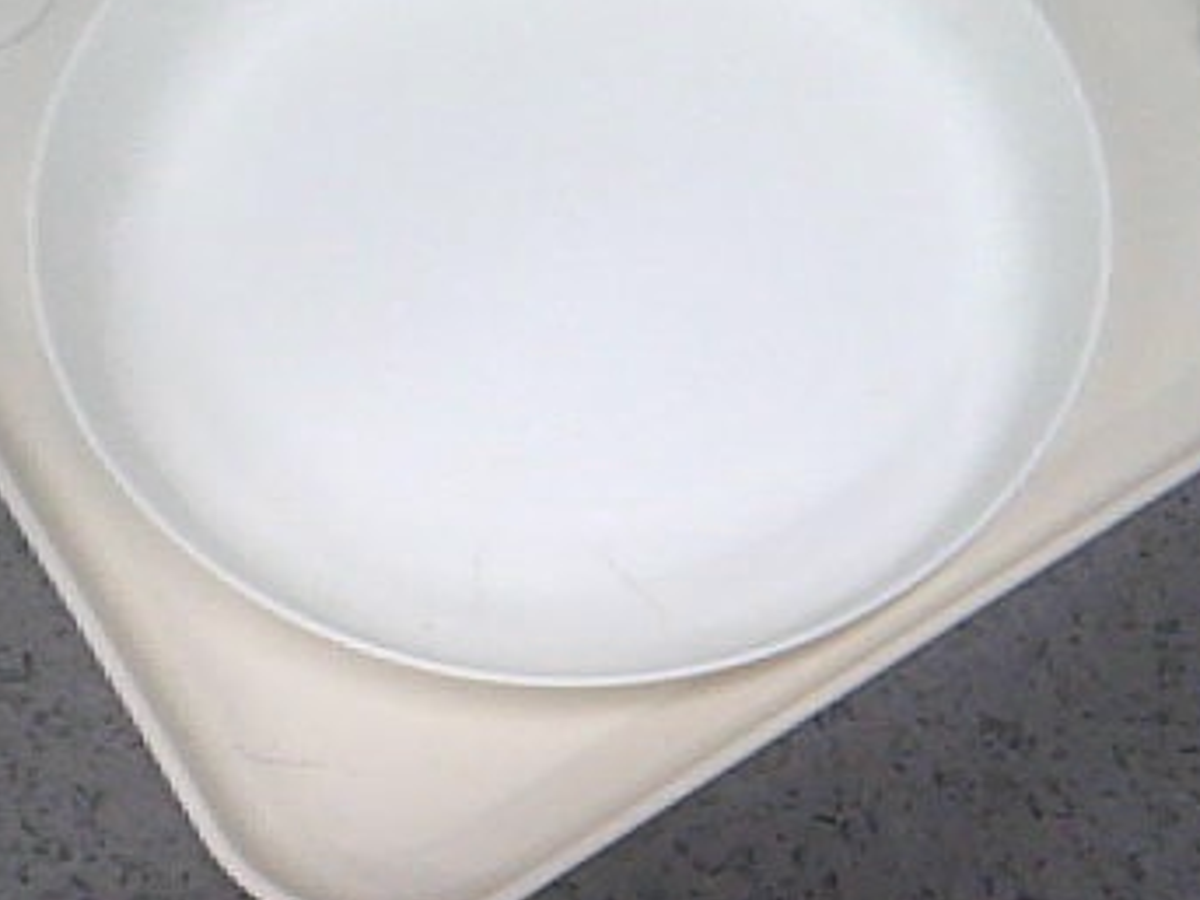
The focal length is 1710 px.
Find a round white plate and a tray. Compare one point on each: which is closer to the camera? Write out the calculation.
Round white plate: pixel (572, 295), depth ~ 31.0 cm
Tray: pixel (376, 800), depth ~ 27.5 cm
Depths: 27.5 < 31.0
Closer to the camera: tray
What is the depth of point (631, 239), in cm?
31.5
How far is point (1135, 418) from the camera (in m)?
0.305
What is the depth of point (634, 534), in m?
0.293
